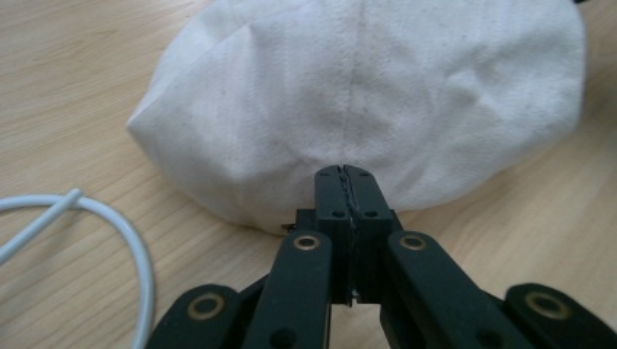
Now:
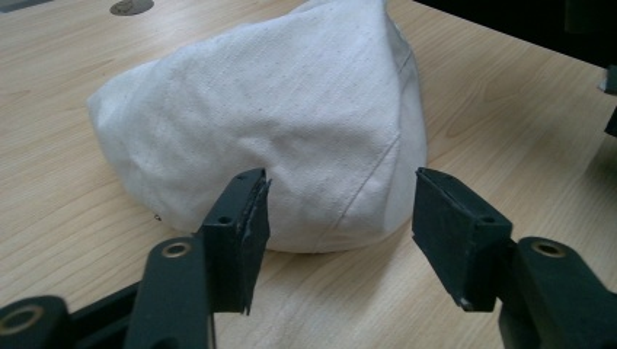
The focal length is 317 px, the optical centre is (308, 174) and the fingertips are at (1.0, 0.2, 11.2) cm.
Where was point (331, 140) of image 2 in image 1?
[531, 51]
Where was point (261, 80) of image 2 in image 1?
[447, 4]
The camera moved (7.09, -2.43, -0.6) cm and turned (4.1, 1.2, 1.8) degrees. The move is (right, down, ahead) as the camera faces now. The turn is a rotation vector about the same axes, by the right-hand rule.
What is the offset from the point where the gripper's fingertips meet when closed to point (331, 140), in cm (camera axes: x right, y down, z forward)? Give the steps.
In image 1: (531, 51)
Lens distortion: small
Without the rotation = (531, 51) rotated by (-4.1, -1.2, -1.8) degrees = (512, 71)
Shift in x = 512 - 331 = 181 px
Pixels from centre = 512 - 308 = 204 px
Depth = (focal length * move right - pixels from centre * move ahead) / shift = (317 * 7.09 - 204 * (-0.6)) / 181 = (2247.53 - (-122.4)) / 181 = 2369.93 / 181 = 13.1 cm
Right of the camera = (x - centre x) * depth / focal length = (331 - 308) * 13.1 / 317 = 1.0 cm
Down from the camera = (y - centre y) * depth / focal length = (140 - 174) * 13.1 / 317 = -1.4 cm
Offset = (right, down, depth) - fingertips = (1.0, -1.4, 13.1) - (1.0, 0.2, 11.2) = (0.0, -1.6, 1.9) cm
Would closing now pinch that exact spot? no
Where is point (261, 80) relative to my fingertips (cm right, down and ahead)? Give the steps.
In image 1: (447, 4)
Lens distortion: small
Without the rotation = (447, 4) rotated by (-4.1, -1.2, -1.8) degrees = (430, 30)
Shift in x = 430 - 261 = 169 px
Pixels from centre = 430 - 308 = 122 px
Depth = (focal length * move right - pixels from centre * move ahead) / shift = (317 * 7.09 - 122 * (-0.6)) / 169 = (2247.53 - (-73.2)) / 169 = 2320.73 / 169 = 13.7 cm
Right of the camera = (x - centre x) * depth / focal length = (261 - 308) * 13.7 / 317 = -2.0 cm
Down from the camera = (y - centre y) * depth / focal length = (80 - 174) * 13.7 / 317 = -4.1 cm
Offset = (right, down, depth) - fingertips = (-2.0, -4.1, 13.7) - (1.0, 0.2, 11.2) = (-3.0, -4.3, 2.5) cm
Would closing now pinch that exact spot? no
